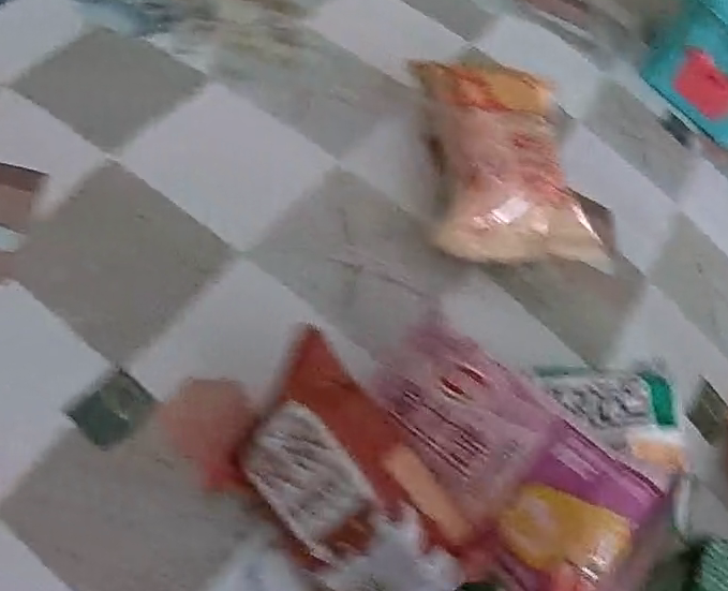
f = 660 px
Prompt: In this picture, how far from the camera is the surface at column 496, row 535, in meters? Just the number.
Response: 0.170

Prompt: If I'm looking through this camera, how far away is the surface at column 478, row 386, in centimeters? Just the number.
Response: 18.5

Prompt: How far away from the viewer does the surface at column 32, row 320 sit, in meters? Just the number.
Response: 0.203

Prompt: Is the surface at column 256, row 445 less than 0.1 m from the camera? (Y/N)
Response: N

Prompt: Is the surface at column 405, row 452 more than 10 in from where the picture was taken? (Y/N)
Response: N

